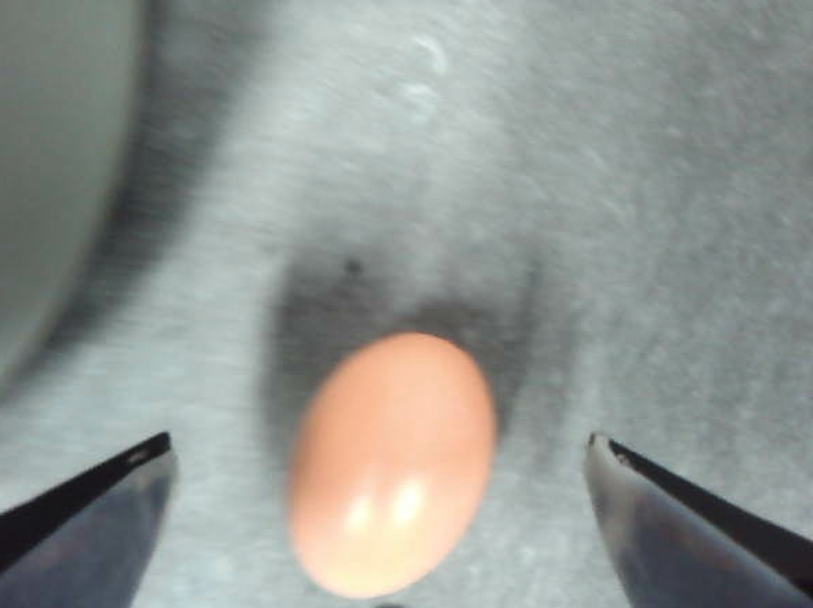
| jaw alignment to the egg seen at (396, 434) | 3mm to the right, 4mm up |
